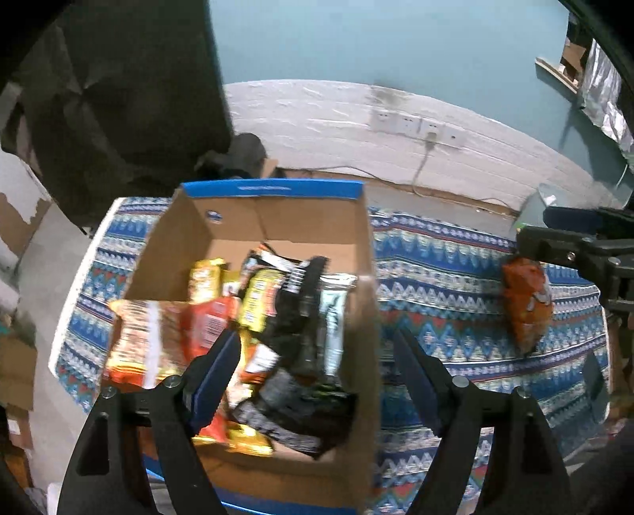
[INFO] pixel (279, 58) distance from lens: 21.2 in
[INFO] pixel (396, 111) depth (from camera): 25.4 in
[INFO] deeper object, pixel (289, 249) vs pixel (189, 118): pixel (189, 118)
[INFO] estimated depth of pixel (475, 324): 11.0 in
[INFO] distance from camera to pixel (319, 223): 12.0 in
